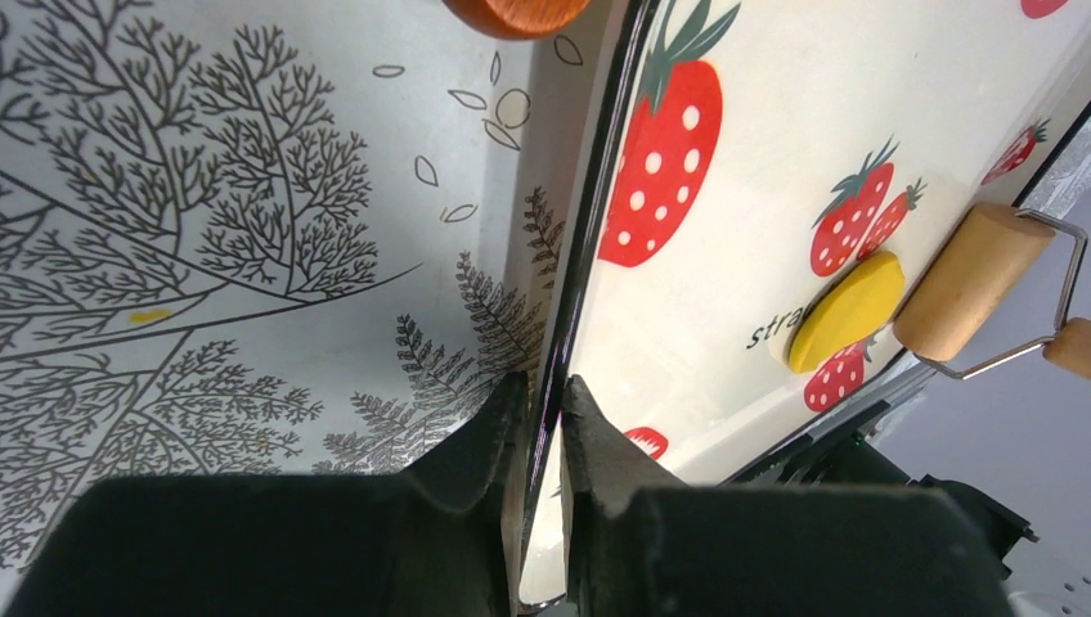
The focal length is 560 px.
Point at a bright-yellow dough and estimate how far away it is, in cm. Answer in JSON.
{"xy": [853, 309], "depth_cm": 26.9}
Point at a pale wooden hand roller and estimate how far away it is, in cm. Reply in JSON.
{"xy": [1001, 237], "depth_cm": 30.0}
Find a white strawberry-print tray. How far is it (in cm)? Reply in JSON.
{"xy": [827, 116], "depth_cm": 16.0}
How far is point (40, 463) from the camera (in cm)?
8.5
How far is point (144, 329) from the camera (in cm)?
8.3
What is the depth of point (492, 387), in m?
0.146
